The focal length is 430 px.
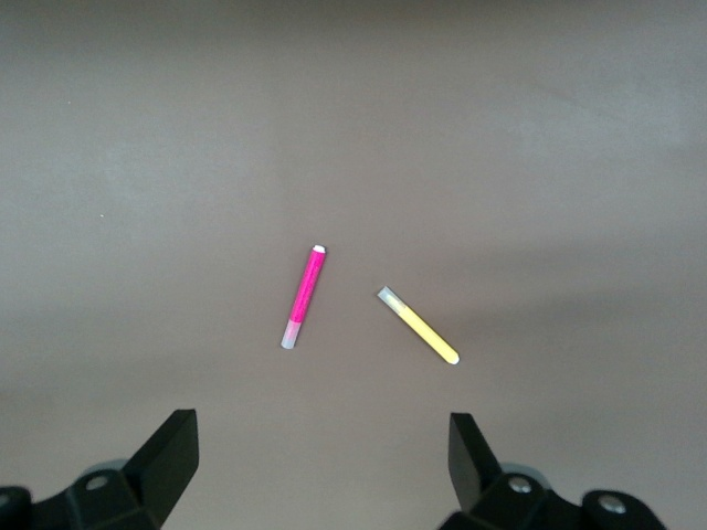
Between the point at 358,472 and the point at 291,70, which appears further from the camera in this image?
the point at 358,472

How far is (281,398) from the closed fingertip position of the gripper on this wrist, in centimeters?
41.0

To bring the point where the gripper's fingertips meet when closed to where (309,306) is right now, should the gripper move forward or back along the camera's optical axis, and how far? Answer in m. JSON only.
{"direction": "forward", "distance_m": 0.367}

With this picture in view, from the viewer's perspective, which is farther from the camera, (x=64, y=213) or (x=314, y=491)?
(x=314, y=491)

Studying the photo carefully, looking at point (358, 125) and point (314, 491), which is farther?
point (314, 491)

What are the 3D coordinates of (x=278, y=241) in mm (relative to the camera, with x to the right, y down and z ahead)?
(-93, -31, 518)

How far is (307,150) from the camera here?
50.2cm

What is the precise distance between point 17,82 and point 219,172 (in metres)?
0.25

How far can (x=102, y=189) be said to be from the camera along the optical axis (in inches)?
19.90

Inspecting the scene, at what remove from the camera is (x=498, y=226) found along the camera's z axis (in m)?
0.52

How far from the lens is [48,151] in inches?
19.59

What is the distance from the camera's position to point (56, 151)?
0.50 meters

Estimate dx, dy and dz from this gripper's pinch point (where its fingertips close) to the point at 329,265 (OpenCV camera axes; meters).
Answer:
(-0.021, -0.061, 0.360)

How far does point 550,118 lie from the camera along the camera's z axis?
50.0cm

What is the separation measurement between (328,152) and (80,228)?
314mm

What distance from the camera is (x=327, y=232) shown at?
51.7 cm

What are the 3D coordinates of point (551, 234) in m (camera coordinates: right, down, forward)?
(0.240, -0.039, 0.521)

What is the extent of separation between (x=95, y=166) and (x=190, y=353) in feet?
0.83

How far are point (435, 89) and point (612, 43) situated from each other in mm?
210

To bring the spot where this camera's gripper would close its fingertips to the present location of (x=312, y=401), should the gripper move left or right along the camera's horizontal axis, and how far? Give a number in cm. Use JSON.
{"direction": "left", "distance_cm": 4.6}

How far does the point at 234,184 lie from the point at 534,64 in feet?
1.23

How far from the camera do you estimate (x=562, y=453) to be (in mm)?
568

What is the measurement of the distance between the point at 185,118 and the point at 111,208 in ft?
0.46

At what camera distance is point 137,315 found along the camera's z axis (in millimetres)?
530

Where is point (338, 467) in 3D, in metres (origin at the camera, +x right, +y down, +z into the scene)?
(-0.023, 0.267, 0.566)
